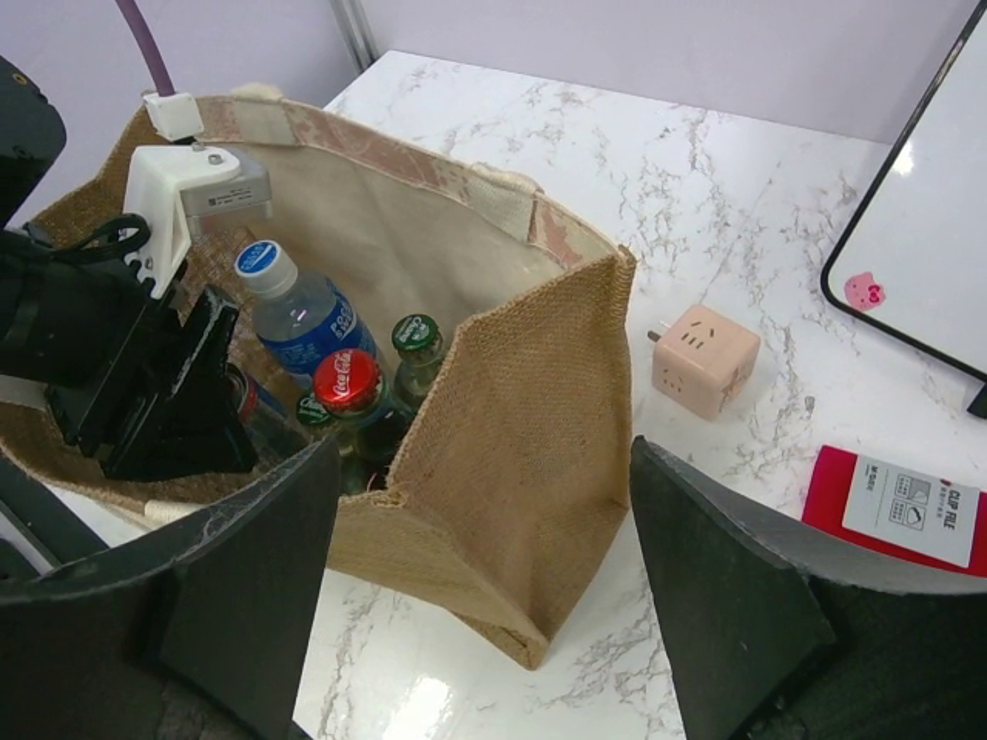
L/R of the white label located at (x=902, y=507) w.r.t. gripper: right
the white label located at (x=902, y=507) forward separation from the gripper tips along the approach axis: 0.10 m
